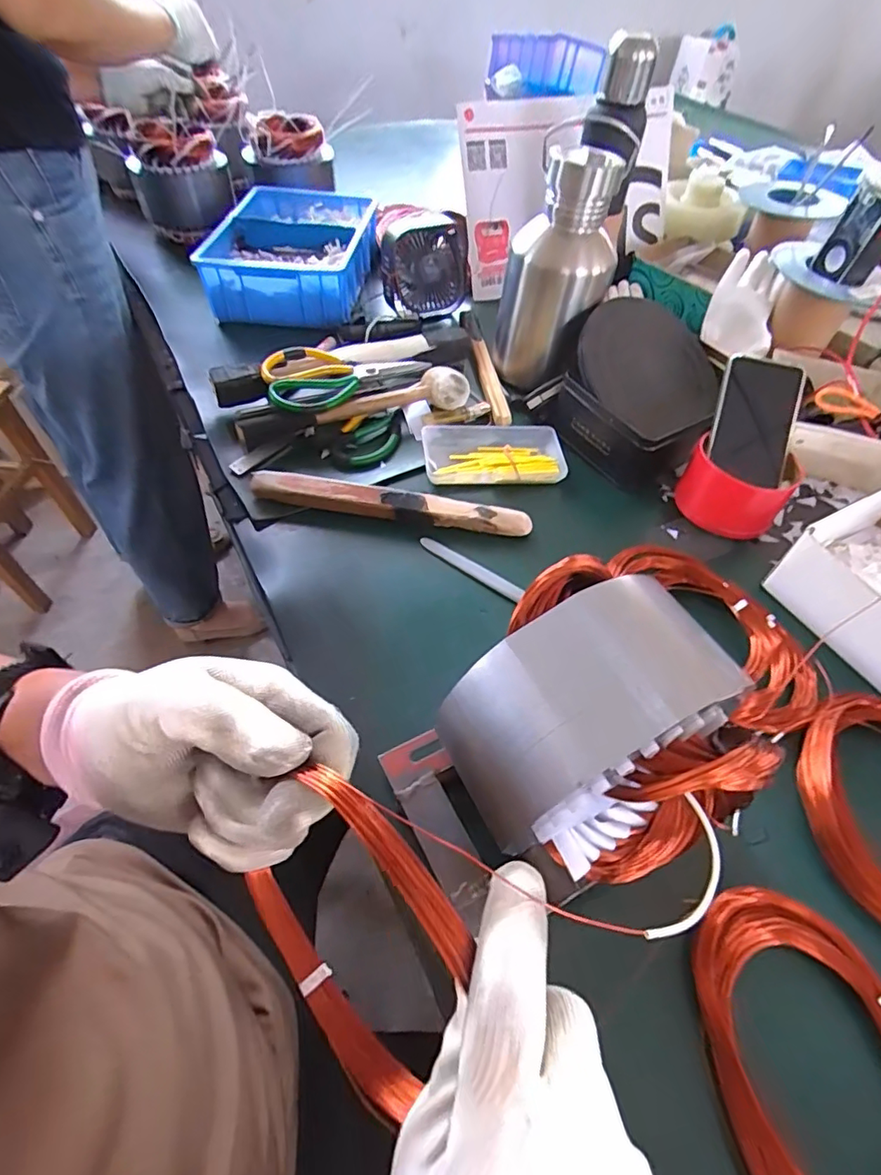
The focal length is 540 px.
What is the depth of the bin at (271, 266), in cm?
81.8
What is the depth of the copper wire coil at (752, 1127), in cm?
29.5
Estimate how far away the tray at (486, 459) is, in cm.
60.8
